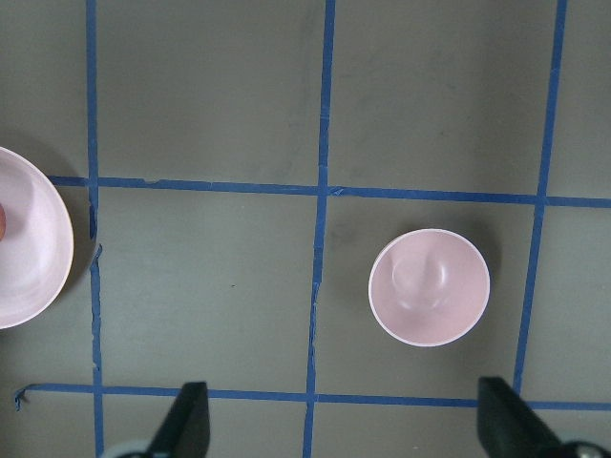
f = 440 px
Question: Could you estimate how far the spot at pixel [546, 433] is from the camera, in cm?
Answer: 11.2 cm

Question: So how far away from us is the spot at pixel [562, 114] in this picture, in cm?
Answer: 46.6 cm

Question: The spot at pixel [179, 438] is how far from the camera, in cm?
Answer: 11.4 cm

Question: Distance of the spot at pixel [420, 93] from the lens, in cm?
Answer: 46.2 cm

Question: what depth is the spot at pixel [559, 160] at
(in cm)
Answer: 47.4 cm

